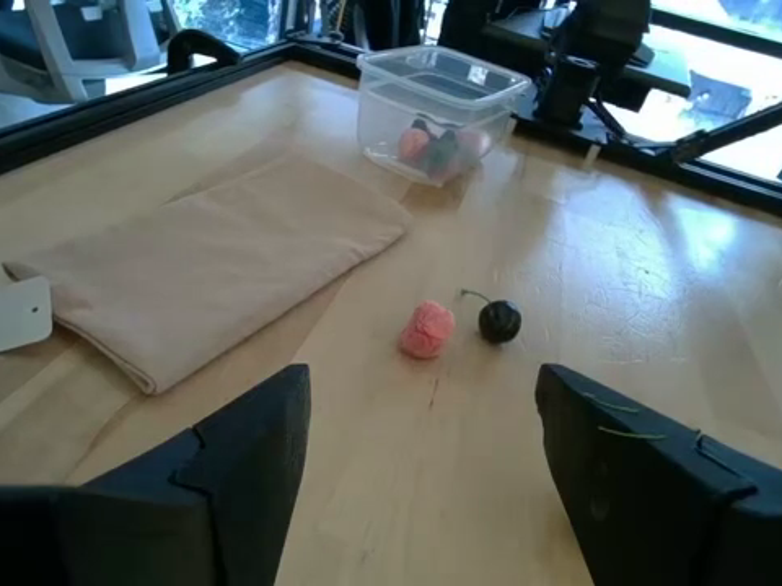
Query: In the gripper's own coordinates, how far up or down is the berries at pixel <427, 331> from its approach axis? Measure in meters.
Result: down: 0.060 metres
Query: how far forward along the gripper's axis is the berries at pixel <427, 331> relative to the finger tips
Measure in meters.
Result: about 0.168 metres
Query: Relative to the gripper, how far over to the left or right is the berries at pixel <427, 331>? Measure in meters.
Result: right: 0.022 metres
